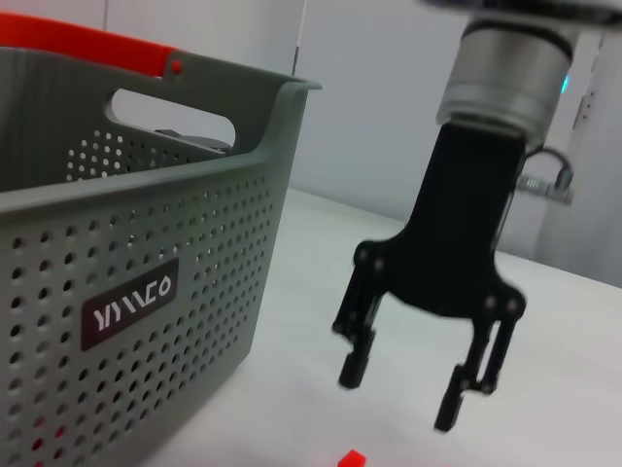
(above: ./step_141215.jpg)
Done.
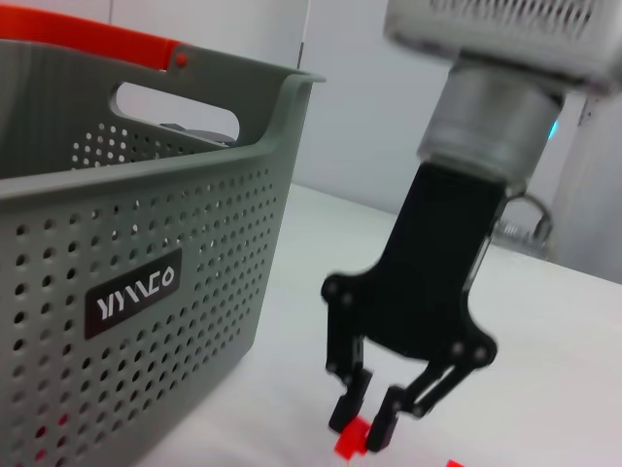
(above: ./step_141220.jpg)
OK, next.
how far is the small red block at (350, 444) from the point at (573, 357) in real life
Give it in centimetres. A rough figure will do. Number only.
31
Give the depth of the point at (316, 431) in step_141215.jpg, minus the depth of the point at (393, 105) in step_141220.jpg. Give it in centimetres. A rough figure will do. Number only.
-50
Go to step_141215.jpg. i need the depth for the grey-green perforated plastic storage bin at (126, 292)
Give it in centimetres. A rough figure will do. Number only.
24
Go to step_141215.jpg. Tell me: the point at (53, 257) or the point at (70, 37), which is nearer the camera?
point at (53, 257)
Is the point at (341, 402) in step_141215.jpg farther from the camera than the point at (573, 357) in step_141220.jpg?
No.
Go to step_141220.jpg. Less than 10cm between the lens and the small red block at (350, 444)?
No.
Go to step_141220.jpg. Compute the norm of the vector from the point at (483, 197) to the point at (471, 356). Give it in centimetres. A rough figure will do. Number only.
7
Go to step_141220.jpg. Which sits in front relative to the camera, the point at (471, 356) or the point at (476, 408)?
point at (471, 356)
